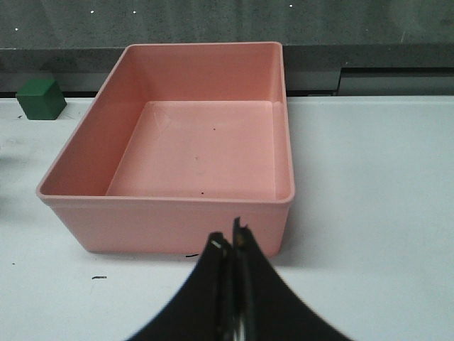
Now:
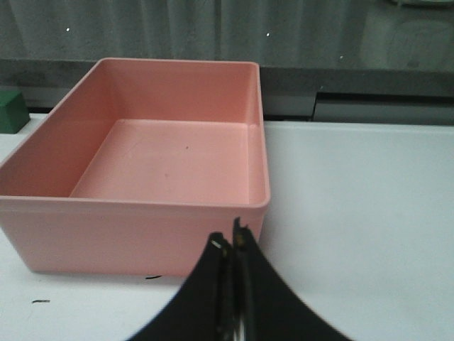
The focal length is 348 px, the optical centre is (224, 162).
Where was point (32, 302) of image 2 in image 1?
[92, 278]
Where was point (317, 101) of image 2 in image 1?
[342, 75]
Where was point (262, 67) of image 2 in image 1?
[285, 46]
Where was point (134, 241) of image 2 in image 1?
[174, 228]
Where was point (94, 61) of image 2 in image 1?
[122, 48]
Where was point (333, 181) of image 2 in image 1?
[356, 159]
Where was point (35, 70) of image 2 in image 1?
[67, 58]
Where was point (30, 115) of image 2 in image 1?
[65, 100]
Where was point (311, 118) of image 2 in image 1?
[336, 92]
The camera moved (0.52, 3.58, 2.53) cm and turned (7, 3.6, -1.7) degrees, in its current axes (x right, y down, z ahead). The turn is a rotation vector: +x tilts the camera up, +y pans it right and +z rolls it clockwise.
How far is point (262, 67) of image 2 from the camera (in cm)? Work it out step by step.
Same point in image 1: (285, 46)
Lens distortion: small
Without the rotation = (285, 46) rotated by (-7, -3.6, 1.7) degrees = (264, 94)
Disparity in y = 94 − 67 = 27 px
Pixels from centre = 94 − 162 = -68 px
Depth = (focal length × move down − pixels from centre × move ahead) ÷ disparity = (348 × 3.58 − (-68) × 2.53) ÷ 27 = (1245.84 − (-172.04)) ÷ 27 = 1417.88 ÷ 27 = 52.5 cm
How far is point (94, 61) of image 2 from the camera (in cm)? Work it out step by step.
Same point in image 1: (122, 48)
Lens distortion: small
Without the rotation = (122, 48) rotated by (-7, -3.6, 1.7) degrees = (104, 88)
Disparity in y = 88 − 61 = 27 px
Pixels from centre = 88 − 162 = -74 px
Depth = (focal length × move down − pixels from centre × move ahead) ÷ disparity = (348 × 3.58 − (-74) × 2.53) ÷ 27 = (1245.84 − (-187.22)) ÷ 27 = 1433.06 ÷ 27 = 53.1 cm
